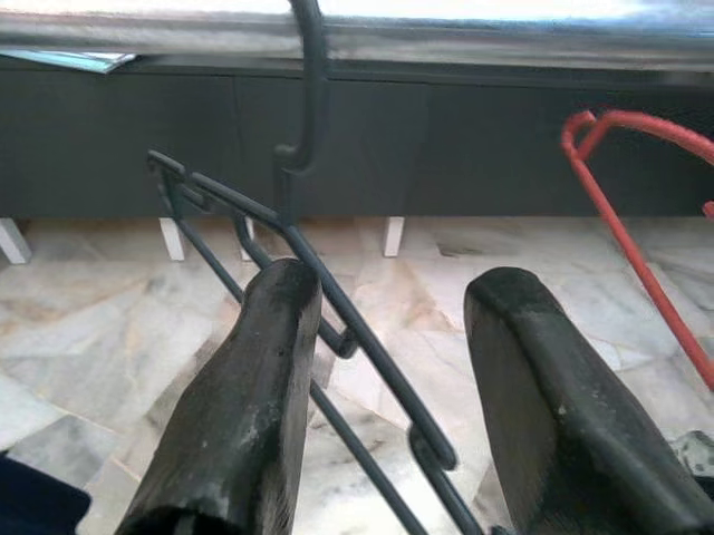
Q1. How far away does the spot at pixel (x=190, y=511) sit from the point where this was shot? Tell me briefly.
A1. Maybe 62 mm.

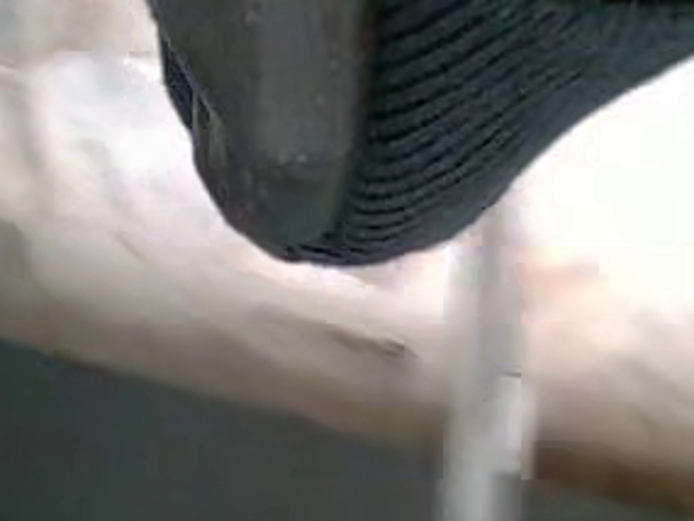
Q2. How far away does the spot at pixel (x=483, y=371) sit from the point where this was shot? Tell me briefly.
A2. Maybe 386 mm.

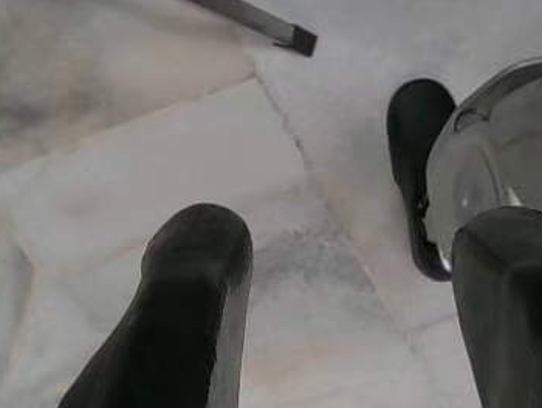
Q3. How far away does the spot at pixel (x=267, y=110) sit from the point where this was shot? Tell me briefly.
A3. Maybe 584 mm.

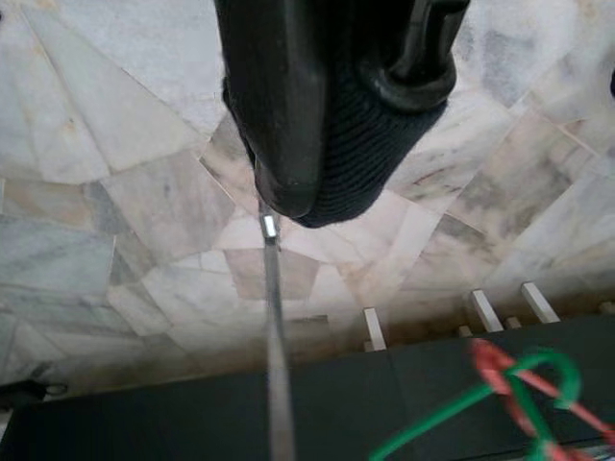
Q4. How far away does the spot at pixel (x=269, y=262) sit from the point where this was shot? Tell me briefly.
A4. Maybe 552 mm.

